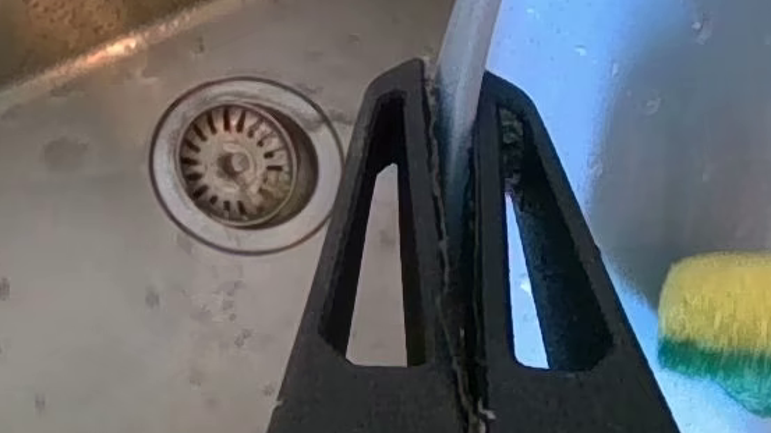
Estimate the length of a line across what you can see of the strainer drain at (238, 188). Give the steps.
Actual span ~ 10.7 cm
Edge pixels: (222, 249), (267, 82)
Span in the image = sqrt((267 - 222)**2 + (249 - 82)**2) = 173 px
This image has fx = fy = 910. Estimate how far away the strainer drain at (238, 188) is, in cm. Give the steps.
Depth = focal length * actual span / span in the image = 910 * 10.7 / 173 = 56.3 cm
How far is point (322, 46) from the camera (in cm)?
57.3
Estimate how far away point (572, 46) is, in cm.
19.5
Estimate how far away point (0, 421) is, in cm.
44.5
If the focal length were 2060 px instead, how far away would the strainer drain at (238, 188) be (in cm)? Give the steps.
Depth = focal length * actual span / span in the image = 2060 * 10.7 / 173 = 127.4 cm
